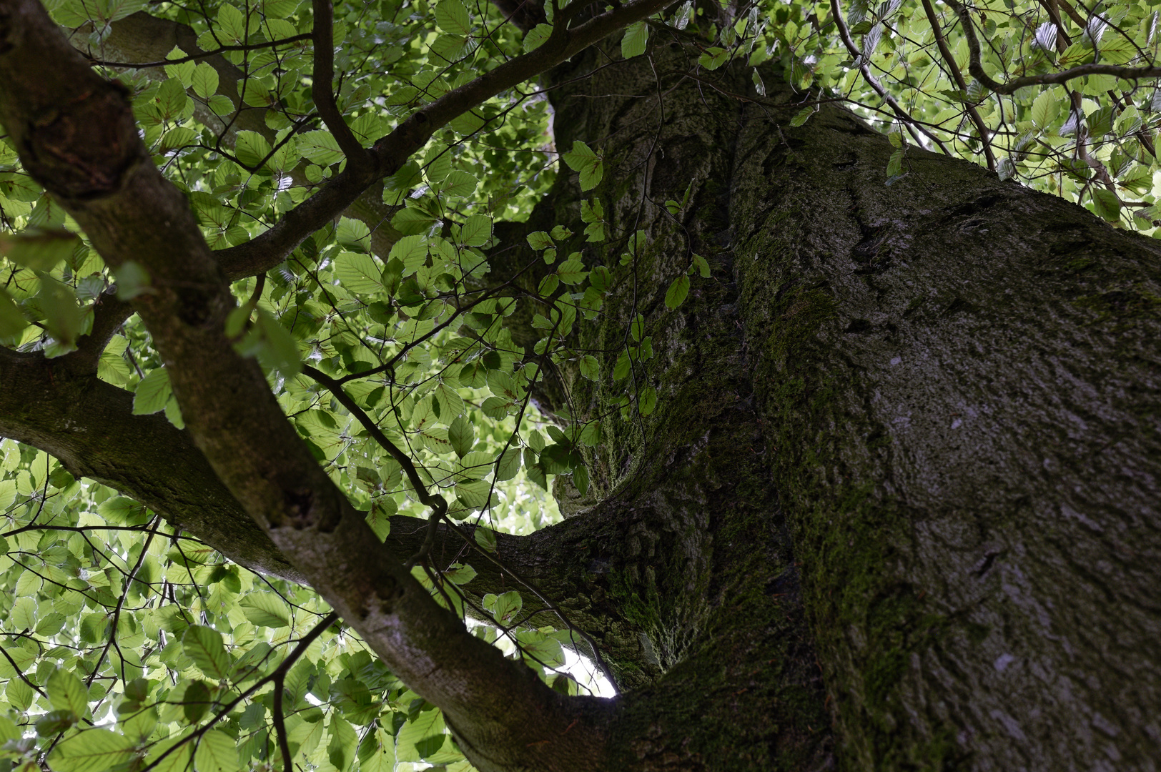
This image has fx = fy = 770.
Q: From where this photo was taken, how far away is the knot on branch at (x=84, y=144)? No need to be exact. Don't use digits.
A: Five hundred eighty-eight millimetres
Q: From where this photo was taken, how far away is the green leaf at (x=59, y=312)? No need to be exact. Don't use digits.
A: Six hundred nine millimetres
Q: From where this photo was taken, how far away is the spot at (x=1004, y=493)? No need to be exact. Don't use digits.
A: Seven hundred nineteen millimetres
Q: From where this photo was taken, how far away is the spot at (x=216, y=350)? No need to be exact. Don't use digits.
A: Six hundred fifty millimetres
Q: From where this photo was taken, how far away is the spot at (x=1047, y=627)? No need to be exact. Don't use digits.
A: Six hundred twenty-five millimetres
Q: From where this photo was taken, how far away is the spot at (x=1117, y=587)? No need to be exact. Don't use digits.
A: Six hundred twenty millimetres
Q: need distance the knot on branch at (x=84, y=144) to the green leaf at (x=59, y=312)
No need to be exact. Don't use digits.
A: One hundred thirty-two millimetres
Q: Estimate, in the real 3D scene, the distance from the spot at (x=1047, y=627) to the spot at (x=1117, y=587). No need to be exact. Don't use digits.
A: Sixty-three millimetres
